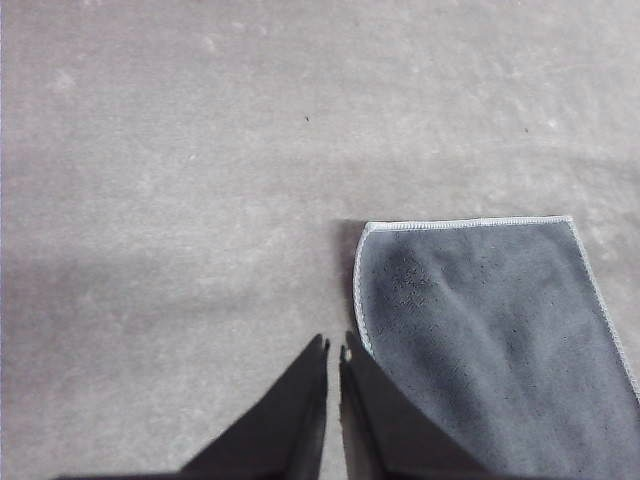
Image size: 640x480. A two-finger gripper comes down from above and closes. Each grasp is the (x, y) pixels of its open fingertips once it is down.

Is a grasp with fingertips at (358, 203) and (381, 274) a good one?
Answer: Yes

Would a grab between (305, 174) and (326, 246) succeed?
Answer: No

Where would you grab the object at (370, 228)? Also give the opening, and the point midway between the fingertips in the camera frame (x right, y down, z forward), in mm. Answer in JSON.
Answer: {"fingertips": [[349, 220], [382, 250]], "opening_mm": 32, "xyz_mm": [24, -3, 326]}

